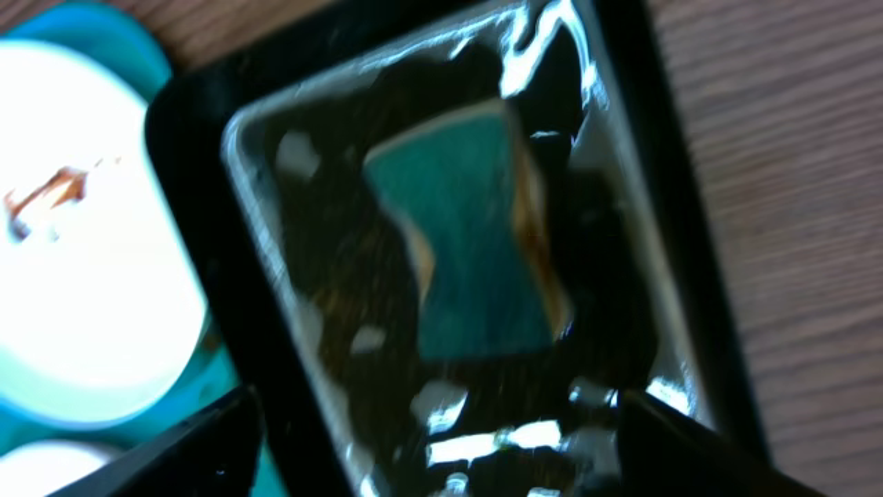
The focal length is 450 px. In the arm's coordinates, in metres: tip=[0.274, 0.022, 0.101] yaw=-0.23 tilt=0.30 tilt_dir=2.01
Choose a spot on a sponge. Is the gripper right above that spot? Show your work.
Sponge: pixel (469, 236)
Where the gripper would land: (477, 297)
Error right in the picture ≈ -0.004 m
Error up in the picture ≈ 0.023 m
Picture right, in the arm's axes = (cos(yaw), sin(yaw)) = (cos(-0.23), sin(-0.23)) = (0.974, -0.228)
Picture up, in the arm's axes = (-sin(yaw), cos(yaw)) = (0.228, 0.974)
Move = error right × picture right + error up × picture up = -0.004 × (0.974, -0.228) + 0.023 × (0.228, 0.974) = (0.001, 0.023) m
Target = tip + move = (0.274, 0.022) + (0.001, 0.023) = (0.275, 0.045) m
Distance to move = √(0.001² + 0.023²) = 0.023 m
Lined up (within 0.02 m)? 0.023 ≥ 0.02, so no
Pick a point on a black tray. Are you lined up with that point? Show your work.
Black tray: pixel (186, 152)
Where the gripper would land: (477, 297)
Error right in the picture ≈ -0.126 m
Error up in the picture ≈ 0.054 m
Picture right, in the arm's axes = (cos(yaw), sin(yaw)) = (cos(-0.23), sin(-0.23)) = (0.974, -0.228)
Picture up, in the arm's axes = (-sin(yaw), cos(yaw)) = (0.228, 0.974)
Move = error right × picture right + error up × picture up = -0.126 × (0.974, -0.228) + 0.054 × (0.228, 0.974) = (-0.110, 0.081) m
Target = tip + move = (0.274, 0.022) + (-0.110, 0.081) = (0.164, 0.103) m
Distance to move = √((-0.110)² + 0.081²) = 0.137 m
Lined up (within 0.02 m)? 0.137 ≥ 0.02, so no
